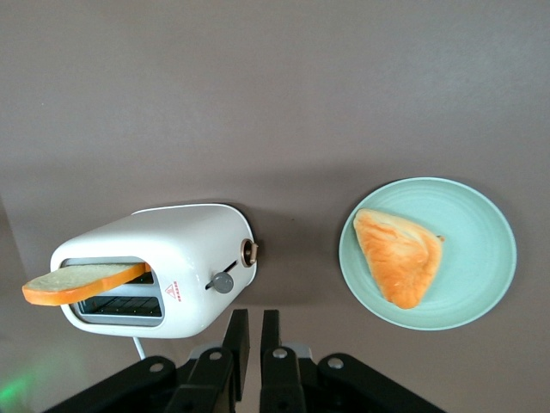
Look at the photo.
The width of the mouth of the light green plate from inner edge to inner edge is 19 cm.
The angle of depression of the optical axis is 67°.
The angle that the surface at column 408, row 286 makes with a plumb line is 57°.
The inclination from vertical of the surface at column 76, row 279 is 1°.
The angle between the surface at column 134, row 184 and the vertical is 90°.
